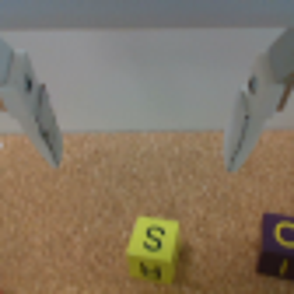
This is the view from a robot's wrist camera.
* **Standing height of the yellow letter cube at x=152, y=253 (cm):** 3.5
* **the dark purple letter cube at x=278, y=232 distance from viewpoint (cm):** 27.9
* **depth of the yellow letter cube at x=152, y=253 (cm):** 27.0
